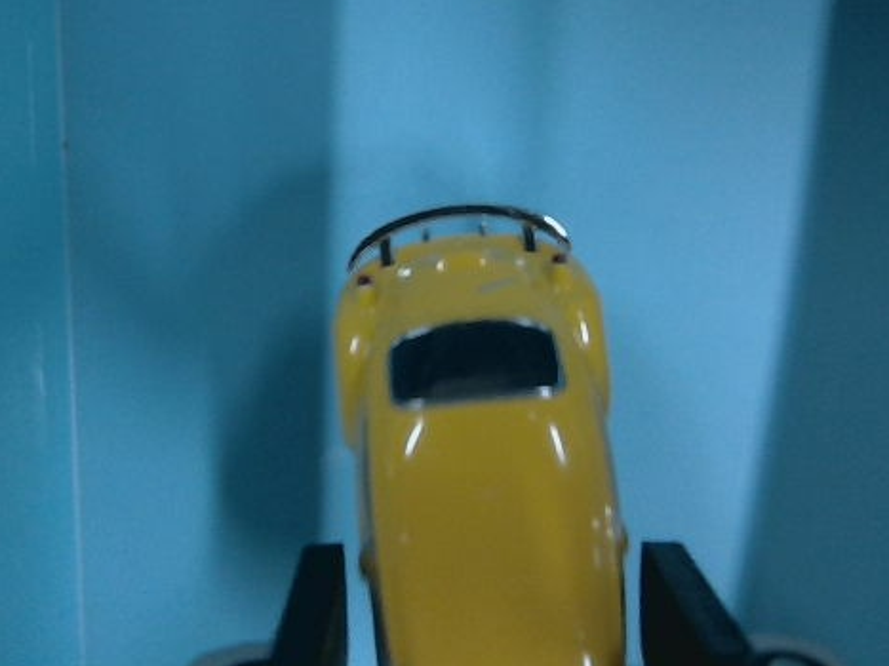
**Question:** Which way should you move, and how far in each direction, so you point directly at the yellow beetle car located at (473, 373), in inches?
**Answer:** left by 0.2 inches, then up by 1.8 inches

